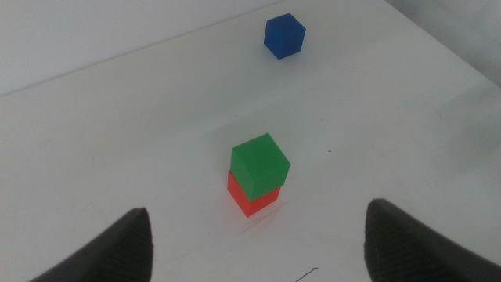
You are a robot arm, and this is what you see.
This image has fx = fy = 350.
### I need the approach-axis distance from the fingertips to the green cube near (260, 161).
approx. 257 millimeters

